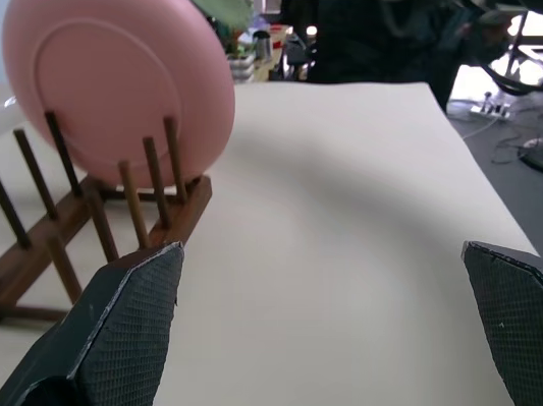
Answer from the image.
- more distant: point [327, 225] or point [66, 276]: point [327, 225]
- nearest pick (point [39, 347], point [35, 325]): point [39, 347]
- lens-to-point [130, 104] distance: 32.4 cm
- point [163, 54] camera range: 29.8 cm
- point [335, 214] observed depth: 36.7 cm
